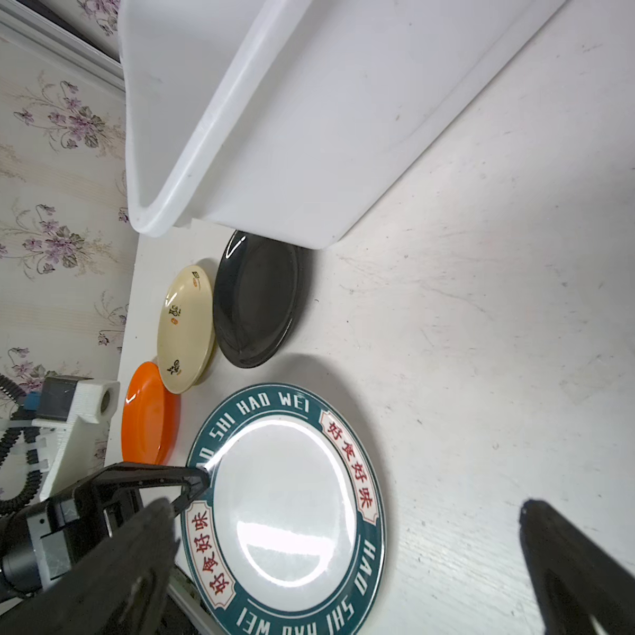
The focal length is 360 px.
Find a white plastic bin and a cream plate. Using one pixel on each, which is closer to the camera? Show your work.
White plastic bin: pixel (290, 100), depth ≈ 16.7 cm
Cream plate: pixel (187, 325), depth ≈ 47.8 cm
Depths: 16.7 < 47.8
Answer: white plastic bin
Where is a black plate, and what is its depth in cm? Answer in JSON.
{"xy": [261, 274], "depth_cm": 37.0}
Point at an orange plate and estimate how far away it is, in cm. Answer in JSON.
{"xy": [152, 404], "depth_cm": 50.5}
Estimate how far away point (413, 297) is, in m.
0.248
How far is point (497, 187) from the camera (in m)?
0.218
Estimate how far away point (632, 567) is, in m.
0.155
